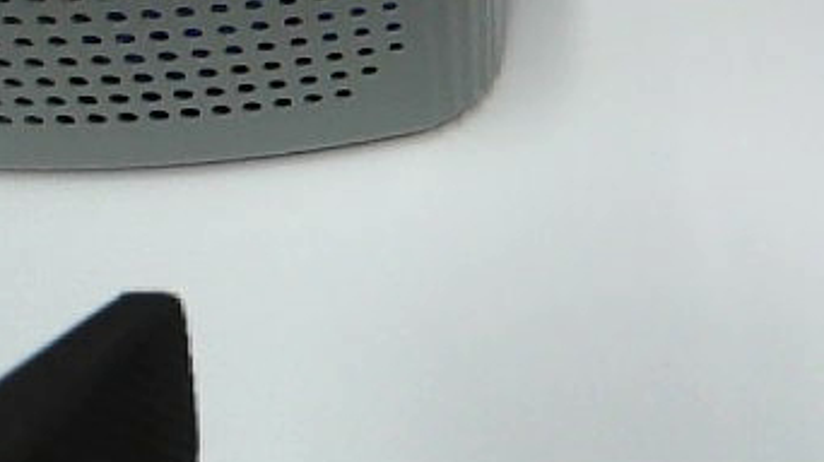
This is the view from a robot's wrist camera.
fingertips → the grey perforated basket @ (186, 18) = 11.1 inches
